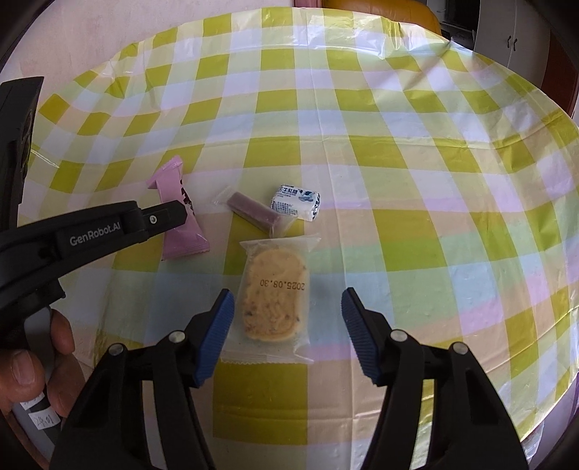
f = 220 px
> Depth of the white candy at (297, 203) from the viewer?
6.3 inches
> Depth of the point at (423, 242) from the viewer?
6.1 inches
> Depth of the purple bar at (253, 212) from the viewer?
6.4 inches
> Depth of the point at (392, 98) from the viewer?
10.1 inches
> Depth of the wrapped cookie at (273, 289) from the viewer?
4.8 inches
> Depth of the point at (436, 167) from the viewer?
7.8 inches
